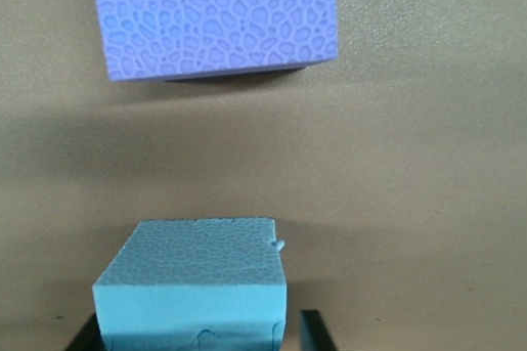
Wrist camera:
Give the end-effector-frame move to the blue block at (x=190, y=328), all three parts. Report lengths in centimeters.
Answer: left: 0.2 centimeters, then up: 2.2 centimeters, then back: 4.4 centimeters
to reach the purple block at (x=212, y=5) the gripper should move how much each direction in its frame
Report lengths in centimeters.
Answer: right: 0.5 centimeters, then up: 11.0 centimeters, then back: 5.9 centimeters
